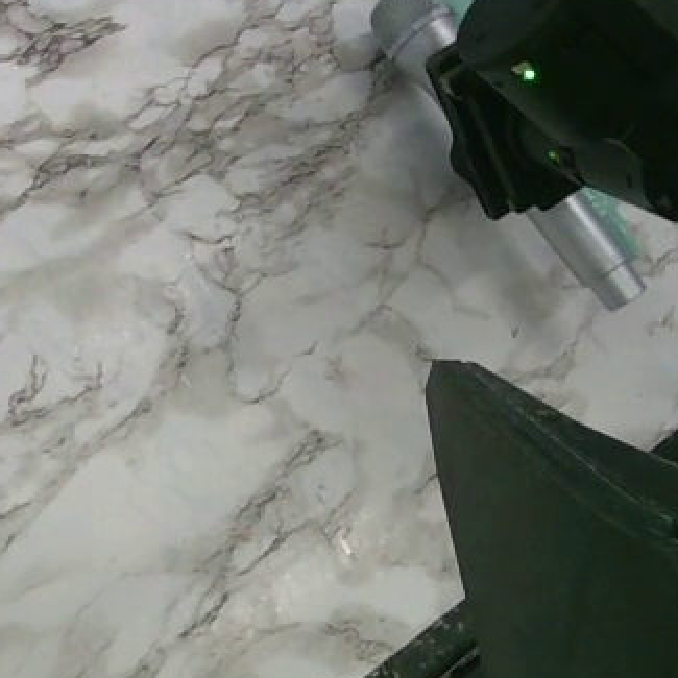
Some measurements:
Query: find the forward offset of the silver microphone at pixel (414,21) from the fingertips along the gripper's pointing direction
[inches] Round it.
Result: 14
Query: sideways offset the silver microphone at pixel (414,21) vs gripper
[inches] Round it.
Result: 5 to the right
